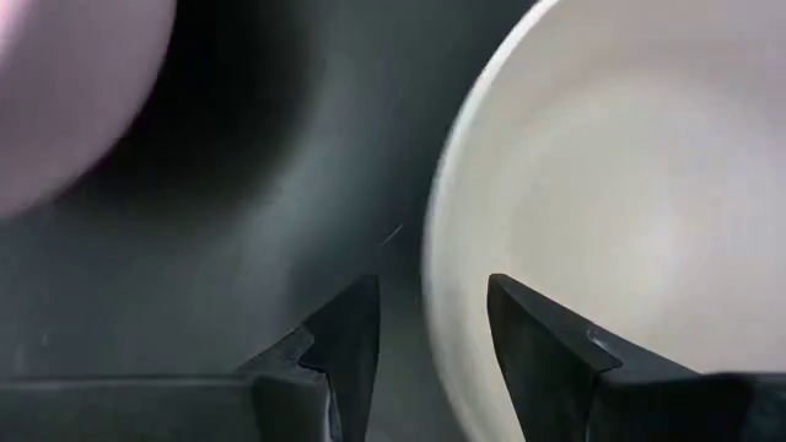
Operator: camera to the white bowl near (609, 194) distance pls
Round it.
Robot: 0.15 m.
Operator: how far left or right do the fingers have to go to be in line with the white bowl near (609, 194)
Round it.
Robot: 0.07 m to the right.
